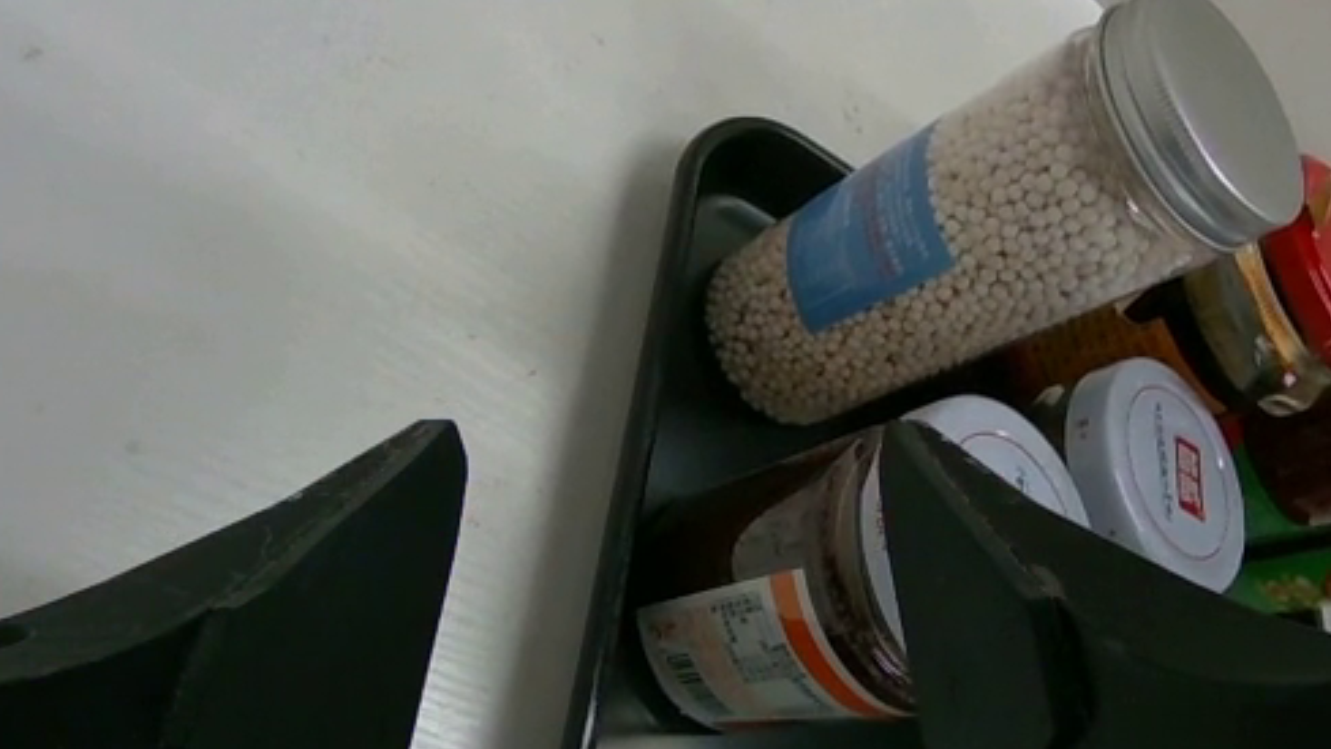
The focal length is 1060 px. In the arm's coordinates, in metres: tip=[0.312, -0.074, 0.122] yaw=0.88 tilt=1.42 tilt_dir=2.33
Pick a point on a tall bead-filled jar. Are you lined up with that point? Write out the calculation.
Tall bead-filled jar: at (1130, 156)
Where the gripper would land if lowered vertically: (357, 597)
Error right in the picture ~ 0.089 m
Error up in the picture ~ 0.073 m
Picture right, in the arm's axes = (cos(yaw), sin(yaw)) = (cos(0.88), sin(0.88)) = (0.637, 0.771)
Picture up, in the arm's axes = (-sin(yaw), cos(yaw)) = (-0.771, 0.637)
Move = error right * picture right + error up * picture up = 0.089 * (0.637, 0.771) + 0.073 * (-0.771, 0.637) = (0.000, 0.115) m
Target = tip + move = (0.312, -0.074) + (0.000, 0.115) = (0.312, 0.041) m
Distance to move = sqrt(0.000**2 + 0.115**2) = 0.115 m
Lined up (within 0.02 m)? 0.115 >= 0.02, so no
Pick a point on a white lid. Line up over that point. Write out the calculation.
White lid: at (1147, 450)
Where the gripper would land if lowered vertically: (357, 597)
Error right in the picture ~ 0.153 m
Error up in the picture ~ 0.039 m
Picture right, in the arm's axes = (cos(yaw), sin(yaw)) = (cos(0.88), sin(0.88)) = (0.637, 0.771)
Picture up, in the arm's axes = (-sin(yaw), cos(yaw)) = (-0.771, 0.637)
Move = error right * picture right + error up * picture up = 0.153 * (0.637, 0.771) + 0.039 * (-0.771, 0.637) = (0.067, 0.143) m
Target = tip + move = (0.312, -0.074) + (0.067, 0.143) = (0.379, 0.069) m
Distance to move = sqrt(0.067**2 + 0.143**2) = 0.158 m
Lined up already (within 0.02 m)? 0.158 >= 0.02, so no
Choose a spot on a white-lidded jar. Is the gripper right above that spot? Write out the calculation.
White-lidded jar: at (766, 592)
Where the gripper would land if lowered vertically: (357, 597)
Error right in the picture ~ 0.065 m
Error up in the picture ~ -0.001 m
Picture right, in the arm's axes = (cos(yaw), sin(yaw)) = (cos(0.88), sin(0.88)) = (0.637, 0.771)
Picture up, in the arm's axes = (-sin(yaw), cos(yaw)) = (-0.771, 0.637)
Move = error right * picture right + error up * picture up = 0.065 * (0.637, 0.771) + (-0.001) * (-0.771, 0.637) = (0.042, 0.049) m
Target = tip + move = (0.312, -0.074) + (0.042, 0.049) = (0.354, -0.025) m
Distance to move = sqrt(0.042**2 + 0.049**2) = 0.065 m
Lined up (within 0.02 m)? 0.065 >= 0.02, so no
